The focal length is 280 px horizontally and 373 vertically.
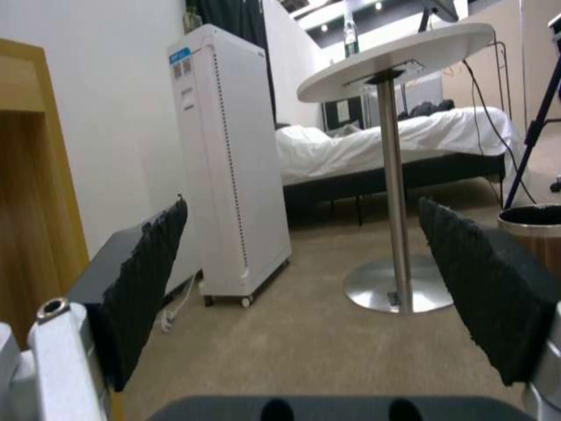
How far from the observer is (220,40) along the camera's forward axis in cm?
122.8

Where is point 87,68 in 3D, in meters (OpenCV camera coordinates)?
(-0.876, -0.465, 1.264)

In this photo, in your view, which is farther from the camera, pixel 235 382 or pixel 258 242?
pixel 258 242

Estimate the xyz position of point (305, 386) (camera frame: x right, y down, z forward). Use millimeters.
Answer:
(71, 401, 833)

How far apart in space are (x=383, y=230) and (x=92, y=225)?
1.656 m

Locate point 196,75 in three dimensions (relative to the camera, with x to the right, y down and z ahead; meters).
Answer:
(-0.373, -0.431, 1.239)

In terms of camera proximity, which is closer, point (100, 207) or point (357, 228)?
point (100, 207)

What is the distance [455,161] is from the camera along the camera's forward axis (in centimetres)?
183.2

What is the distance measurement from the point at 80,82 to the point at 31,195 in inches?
32.55

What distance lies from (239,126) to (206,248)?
0.460 m

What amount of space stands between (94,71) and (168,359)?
1.023 metres

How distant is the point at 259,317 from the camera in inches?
48.37

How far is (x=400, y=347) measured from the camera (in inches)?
35.36

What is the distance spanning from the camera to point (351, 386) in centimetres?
80.1

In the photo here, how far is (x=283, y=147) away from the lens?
2.201 meters

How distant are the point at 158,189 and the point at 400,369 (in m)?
1.338

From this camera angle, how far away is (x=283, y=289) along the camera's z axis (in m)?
1.423

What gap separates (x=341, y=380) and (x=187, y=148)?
3.133 ft

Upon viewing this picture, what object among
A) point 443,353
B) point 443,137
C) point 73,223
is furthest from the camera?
point 443,137

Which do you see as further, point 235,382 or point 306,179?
point 306,179

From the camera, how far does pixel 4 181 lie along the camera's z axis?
2.017ft

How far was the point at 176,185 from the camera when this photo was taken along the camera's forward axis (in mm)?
1678

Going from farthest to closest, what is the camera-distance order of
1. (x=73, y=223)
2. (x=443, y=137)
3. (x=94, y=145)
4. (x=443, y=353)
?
(x=443, y=137) > (x=94, y=145) > (x=443, y=353) > (x=73, y=223)
